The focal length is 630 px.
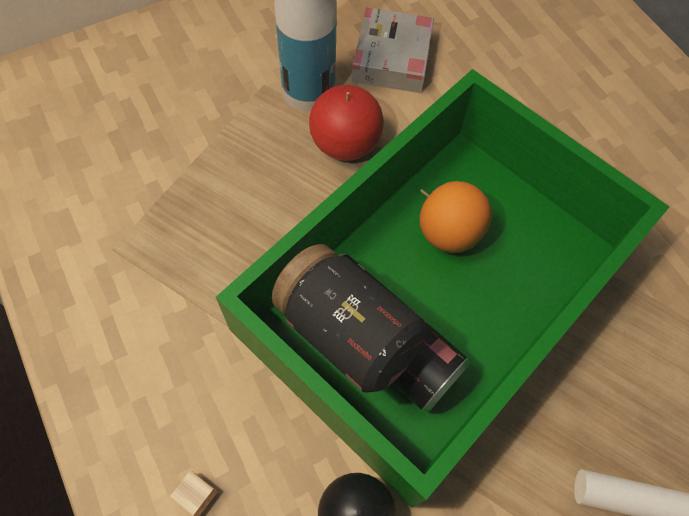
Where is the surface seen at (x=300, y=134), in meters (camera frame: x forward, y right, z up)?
(0.607, -0.043, 0.119)

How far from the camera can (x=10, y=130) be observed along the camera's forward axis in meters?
0.601

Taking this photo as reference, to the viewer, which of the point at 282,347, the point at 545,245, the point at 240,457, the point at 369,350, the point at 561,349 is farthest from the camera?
the point at 545,245

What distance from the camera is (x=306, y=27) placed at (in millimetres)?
521

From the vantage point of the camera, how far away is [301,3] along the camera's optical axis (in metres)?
0.507

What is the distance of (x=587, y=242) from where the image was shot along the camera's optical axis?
56.3 cm

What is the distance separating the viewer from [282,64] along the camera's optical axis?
22.73 inches

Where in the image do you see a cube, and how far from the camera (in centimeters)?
(194,494), 44.7 centimeters

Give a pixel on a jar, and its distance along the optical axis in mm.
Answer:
(349,317), 406 mm

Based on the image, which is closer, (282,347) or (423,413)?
(282,347)

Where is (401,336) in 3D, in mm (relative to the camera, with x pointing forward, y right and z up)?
(399, 36, -50)

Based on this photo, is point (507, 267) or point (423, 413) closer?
point (423, 413)

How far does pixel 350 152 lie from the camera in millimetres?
560

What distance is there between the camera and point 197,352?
51.3cm

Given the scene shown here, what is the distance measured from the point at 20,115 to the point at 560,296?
1.746 ft

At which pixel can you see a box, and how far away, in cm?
(393, 50), 62.3 cm

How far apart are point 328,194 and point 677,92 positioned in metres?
0.379

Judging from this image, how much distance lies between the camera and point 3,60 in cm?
63.6

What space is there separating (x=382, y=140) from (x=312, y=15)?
5.57 inches

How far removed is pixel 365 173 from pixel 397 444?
0.214 metres
